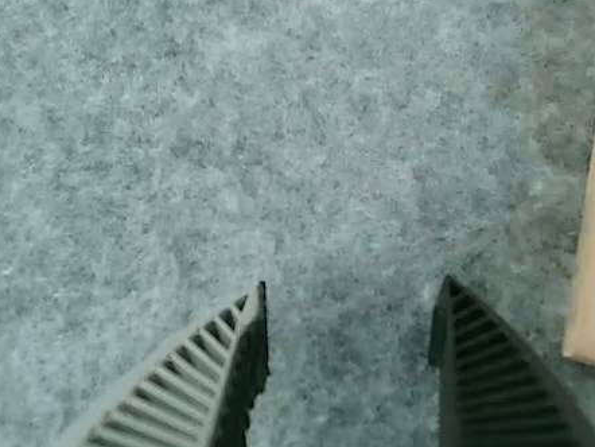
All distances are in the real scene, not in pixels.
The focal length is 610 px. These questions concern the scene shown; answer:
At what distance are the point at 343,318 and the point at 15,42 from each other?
0.377 ft

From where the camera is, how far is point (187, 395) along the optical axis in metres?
0.099

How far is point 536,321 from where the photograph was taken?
0.472ft

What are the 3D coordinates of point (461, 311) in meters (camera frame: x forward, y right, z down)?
(0.117, 0.032, 0.017)

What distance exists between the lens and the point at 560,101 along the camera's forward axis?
15.5 cm

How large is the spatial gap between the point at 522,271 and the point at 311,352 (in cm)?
5.6

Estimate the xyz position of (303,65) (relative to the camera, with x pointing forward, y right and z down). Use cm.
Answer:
(16.3, 0.2, -4.2)

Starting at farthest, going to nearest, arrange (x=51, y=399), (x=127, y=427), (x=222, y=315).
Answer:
(x=51, y=399) > (x=222, y=315) > (x=127, y=427)

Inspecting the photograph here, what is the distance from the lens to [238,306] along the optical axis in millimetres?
125

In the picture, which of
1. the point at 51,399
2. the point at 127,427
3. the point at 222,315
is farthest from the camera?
the point at 51,399

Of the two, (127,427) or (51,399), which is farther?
(51,399)

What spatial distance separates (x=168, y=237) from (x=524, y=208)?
9.0cm

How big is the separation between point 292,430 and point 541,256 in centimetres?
7.4

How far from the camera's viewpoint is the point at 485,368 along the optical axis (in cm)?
10.1

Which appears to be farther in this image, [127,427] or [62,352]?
[62,352]

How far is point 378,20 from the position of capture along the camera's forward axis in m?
0.164

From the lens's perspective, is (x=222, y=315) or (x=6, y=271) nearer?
(x=222, y=315)

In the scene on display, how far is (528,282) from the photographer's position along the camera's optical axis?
0.146 m

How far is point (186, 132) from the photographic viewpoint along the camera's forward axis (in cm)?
16.2

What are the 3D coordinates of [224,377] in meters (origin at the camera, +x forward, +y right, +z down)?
(0.101, -0.012, 0.025)

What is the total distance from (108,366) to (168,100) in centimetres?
6.9

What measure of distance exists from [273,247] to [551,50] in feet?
0.296

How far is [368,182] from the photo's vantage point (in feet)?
0.508
